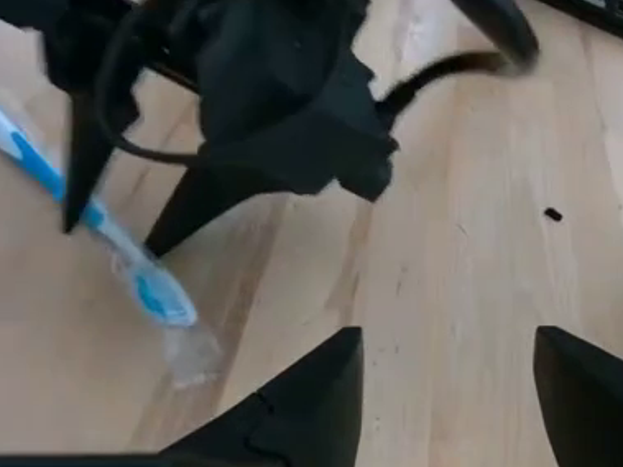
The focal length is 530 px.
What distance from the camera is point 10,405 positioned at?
0.21 metres

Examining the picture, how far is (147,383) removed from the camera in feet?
0.73

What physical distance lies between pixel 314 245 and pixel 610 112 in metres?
0.34

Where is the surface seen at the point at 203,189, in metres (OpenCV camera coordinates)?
(-0.045, -0.018, 0.240)

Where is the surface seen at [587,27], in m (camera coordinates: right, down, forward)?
(0.309, -0.233, 0.559)

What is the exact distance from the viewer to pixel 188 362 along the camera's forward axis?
231 mm

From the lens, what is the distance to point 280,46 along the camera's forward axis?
0.584 feet

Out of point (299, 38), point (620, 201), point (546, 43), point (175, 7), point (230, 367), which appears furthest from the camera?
point (546, 43)

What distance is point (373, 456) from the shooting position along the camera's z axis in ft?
0.72

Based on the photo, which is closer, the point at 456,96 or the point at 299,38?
the point at 299,38

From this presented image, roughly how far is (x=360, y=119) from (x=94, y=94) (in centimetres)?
9.1

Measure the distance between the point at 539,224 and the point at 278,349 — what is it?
20.1cm

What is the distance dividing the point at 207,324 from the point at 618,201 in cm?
31.6

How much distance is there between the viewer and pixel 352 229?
297mm

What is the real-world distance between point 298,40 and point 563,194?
26.2cm

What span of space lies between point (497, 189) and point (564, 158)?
0.09 m

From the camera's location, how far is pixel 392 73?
1.318 feet

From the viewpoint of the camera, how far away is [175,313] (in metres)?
0.24

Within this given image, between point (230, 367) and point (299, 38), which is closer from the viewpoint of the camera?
point (299, 38)

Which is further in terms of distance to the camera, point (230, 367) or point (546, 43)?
point (546, 43)

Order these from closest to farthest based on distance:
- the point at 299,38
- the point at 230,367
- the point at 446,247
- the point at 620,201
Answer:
the point at 299,38 < the point at 230,367 < the point at 446,247 < the point at 620,201

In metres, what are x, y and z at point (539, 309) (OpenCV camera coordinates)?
(0.133, 0.044, 0.291)

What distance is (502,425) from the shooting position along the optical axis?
24.1 cm
